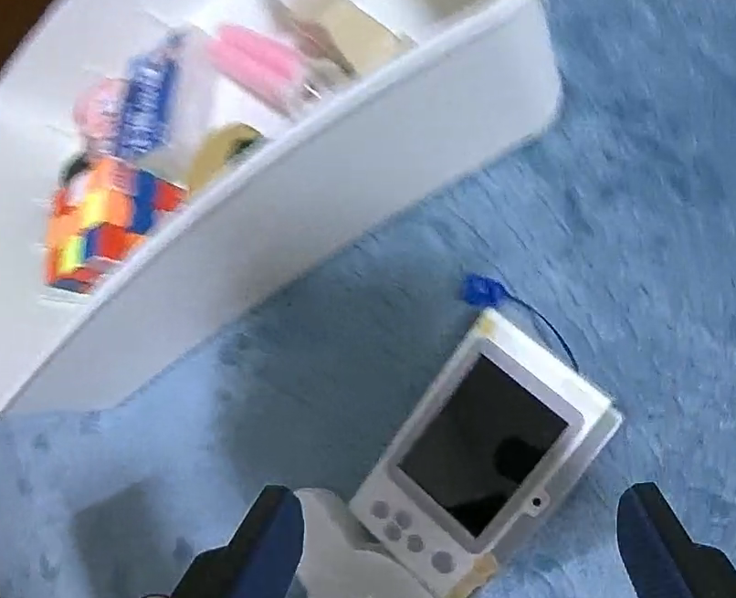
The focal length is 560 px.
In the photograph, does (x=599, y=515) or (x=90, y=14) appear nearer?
(x=599, y=515)

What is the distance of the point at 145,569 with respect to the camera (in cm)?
25.7

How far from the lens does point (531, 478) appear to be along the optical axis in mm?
153

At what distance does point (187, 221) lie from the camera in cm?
16.1

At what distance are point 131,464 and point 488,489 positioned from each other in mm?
200

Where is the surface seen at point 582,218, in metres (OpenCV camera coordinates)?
(0.072, -0.028, 0.182)

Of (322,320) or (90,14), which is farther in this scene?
(90,14)

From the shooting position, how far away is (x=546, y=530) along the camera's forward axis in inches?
6.56

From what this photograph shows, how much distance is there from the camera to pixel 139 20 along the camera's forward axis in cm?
31.4

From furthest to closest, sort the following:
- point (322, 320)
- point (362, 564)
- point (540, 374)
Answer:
point (322, 320)
point (362, 564)
point (540, 374)

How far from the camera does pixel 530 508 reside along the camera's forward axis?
15.1cm

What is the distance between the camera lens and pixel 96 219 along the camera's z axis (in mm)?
237

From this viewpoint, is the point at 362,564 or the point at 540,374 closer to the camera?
the point at 540,374

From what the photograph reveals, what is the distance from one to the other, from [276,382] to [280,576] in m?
0.138

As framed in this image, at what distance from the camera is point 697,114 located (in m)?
0.167

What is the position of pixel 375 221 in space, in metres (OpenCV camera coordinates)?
(0.003, -0.029, 0.213)

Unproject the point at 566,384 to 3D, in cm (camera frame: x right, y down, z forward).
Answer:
(5.6, 2.4, 15.2)

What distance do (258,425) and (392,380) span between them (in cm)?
6.6

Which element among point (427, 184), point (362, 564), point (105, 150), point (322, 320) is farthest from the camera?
point (105, 150)

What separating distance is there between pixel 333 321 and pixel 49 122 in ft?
0.943

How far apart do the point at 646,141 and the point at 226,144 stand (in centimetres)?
18.2

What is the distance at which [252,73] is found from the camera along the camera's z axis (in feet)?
0.821

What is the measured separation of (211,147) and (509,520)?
21.2 centimetres
